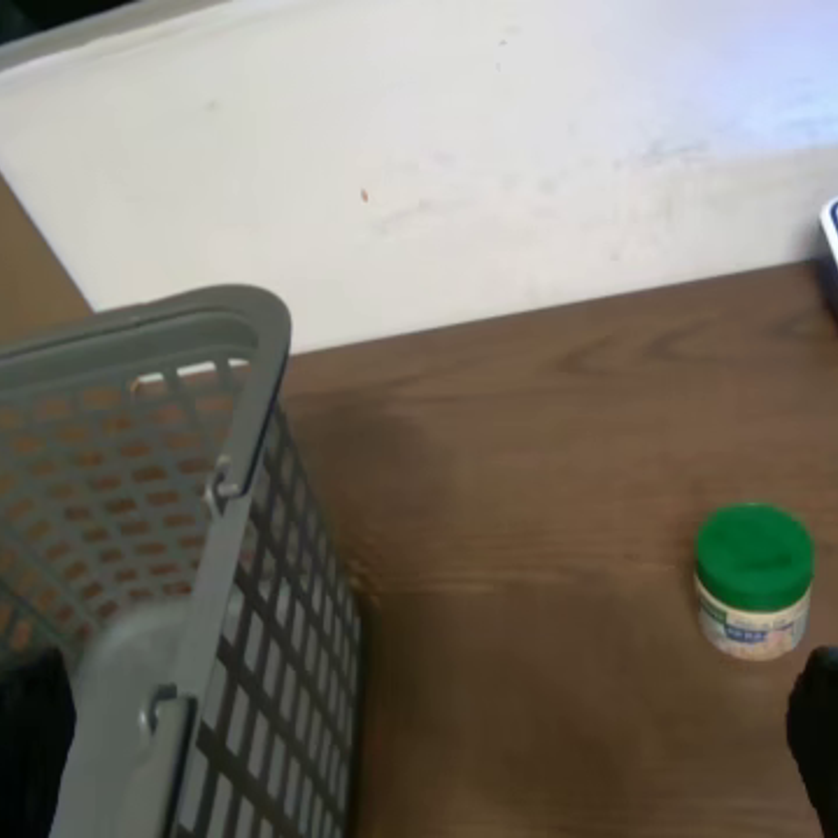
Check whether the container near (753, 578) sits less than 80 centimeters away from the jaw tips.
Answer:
yes
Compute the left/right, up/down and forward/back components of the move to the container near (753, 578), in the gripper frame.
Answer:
right: 19.0 centimeters, down: 20.0 centimeters, forward: 27.9 centimeters
